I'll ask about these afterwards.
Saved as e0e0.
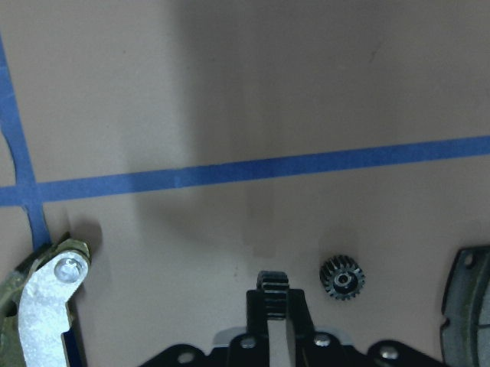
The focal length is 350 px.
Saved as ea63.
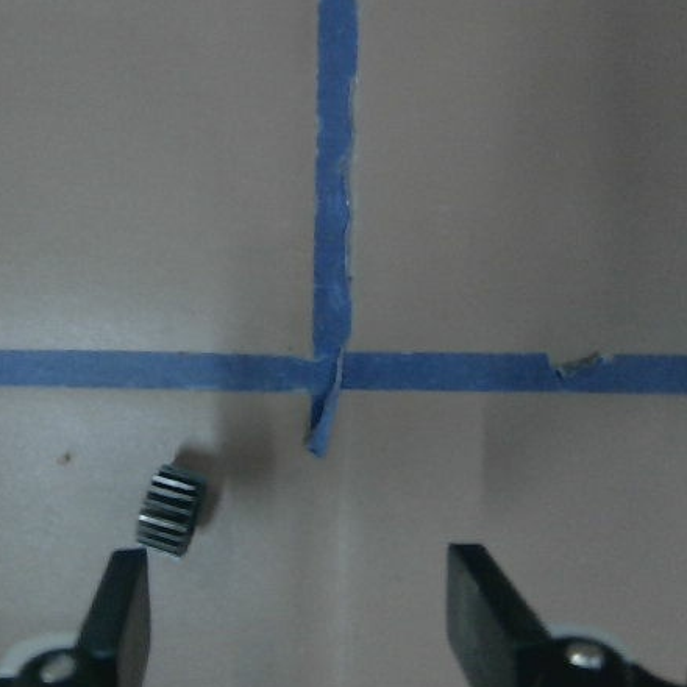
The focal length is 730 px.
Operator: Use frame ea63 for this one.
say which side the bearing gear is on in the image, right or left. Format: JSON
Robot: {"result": "left"}
